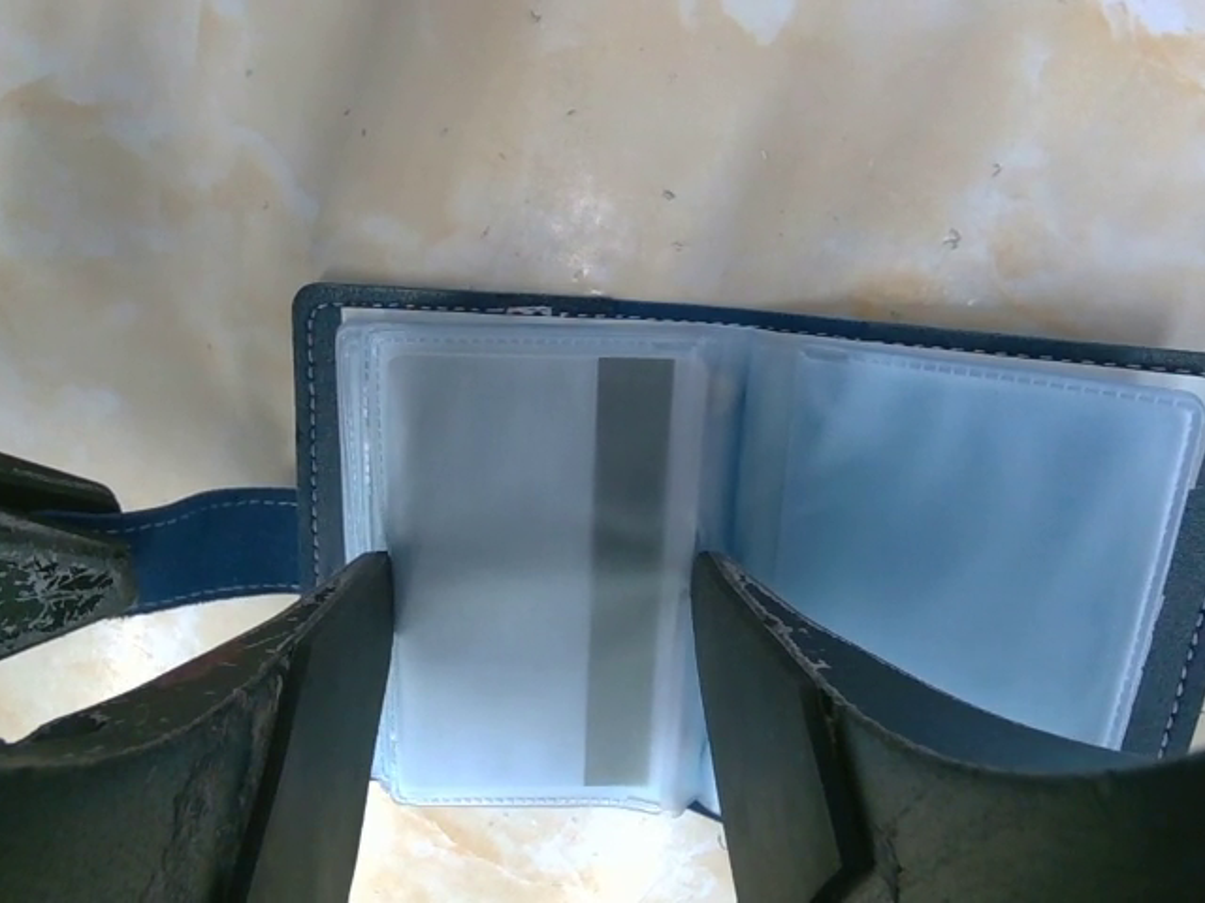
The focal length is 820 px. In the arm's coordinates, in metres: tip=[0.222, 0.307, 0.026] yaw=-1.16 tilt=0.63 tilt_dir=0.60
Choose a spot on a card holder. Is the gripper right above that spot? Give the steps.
Card holder: at (972, 490)
Where the gripper would land: (543, 569)
Error right in the picture ≈ 0.067 m
Error up in the picture ≈ 0.022 m
Picture right, in the arm's axes = (cos(yaw), sin(yaw)) = (cos(-1.16), sin(-1.16)) = (0.399, -0.917)
Picture up, in the arm's axes = (-sin(yaw), cos(yaw)) = (0.917, 0.399)
Move = error right × picture right + error up × picture up = 0.067 × (0.399, -0.917) + 0.022 × (0.917, 0.399) = (0.047, -0.053) m
Target = tip + move = (0.222, 0.307) + (0.047, -0.053) = (0.269, 0.254) m
Length of the move = √(0.047² + (-0.053)²) = 0.071 m
Lined up (within 0.02 m)? 0.071 ≥ 0.02, so no
